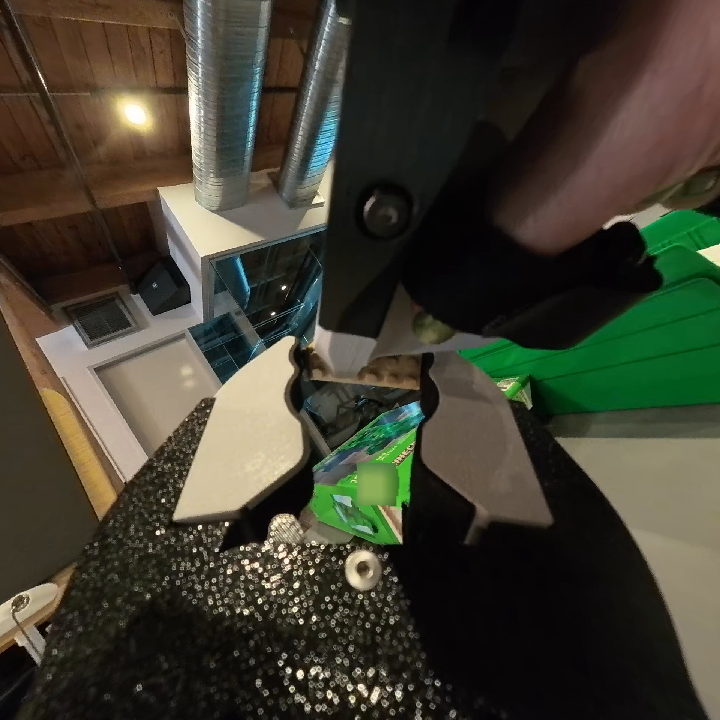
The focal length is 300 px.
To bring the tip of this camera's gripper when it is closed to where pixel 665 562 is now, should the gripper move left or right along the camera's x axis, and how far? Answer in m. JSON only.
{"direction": "right", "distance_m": 0.161}

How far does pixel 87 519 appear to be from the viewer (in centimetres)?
29.5

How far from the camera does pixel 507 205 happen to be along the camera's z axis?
0.048 metres

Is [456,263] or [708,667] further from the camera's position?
[708,667]

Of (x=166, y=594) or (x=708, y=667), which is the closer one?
(x=166, y=594)

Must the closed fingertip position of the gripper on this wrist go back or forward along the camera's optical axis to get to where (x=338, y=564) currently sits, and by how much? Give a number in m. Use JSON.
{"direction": "back", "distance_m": 0.094}

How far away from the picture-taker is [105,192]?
96.40 inches

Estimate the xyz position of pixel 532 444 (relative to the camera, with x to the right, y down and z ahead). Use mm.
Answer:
(44, 22, 77)

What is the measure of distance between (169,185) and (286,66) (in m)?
1.488

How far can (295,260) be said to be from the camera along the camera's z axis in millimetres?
4810

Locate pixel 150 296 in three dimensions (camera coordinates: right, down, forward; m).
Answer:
(-2.383, -0.723, 3.437)

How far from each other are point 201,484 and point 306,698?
43 millimetres

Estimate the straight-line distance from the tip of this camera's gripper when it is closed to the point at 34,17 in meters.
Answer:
2.975

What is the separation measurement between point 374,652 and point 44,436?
444mm

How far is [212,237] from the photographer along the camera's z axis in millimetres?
2719

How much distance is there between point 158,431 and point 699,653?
12.893 feet

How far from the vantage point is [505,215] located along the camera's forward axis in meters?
0.049

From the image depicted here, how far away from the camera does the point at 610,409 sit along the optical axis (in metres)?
0.304

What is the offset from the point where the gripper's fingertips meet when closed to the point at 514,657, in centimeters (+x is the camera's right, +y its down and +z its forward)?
(2.0, 4.9, -10.3)

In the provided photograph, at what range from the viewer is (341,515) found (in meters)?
0.384

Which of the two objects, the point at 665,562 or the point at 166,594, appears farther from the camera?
the point at 665,562

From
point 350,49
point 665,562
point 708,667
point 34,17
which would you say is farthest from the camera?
point 34,17

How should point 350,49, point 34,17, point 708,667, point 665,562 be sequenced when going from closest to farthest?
1. point 350,49
2. point 708,667
3. point 665,562
4. point 34,17

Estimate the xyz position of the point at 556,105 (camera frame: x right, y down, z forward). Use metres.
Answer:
(0.028, -0.036, 0.043)

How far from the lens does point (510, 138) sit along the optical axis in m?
0.049

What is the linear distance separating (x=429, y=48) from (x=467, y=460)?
0.237 feet

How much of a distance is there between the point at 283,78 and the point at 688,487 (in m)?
3.824
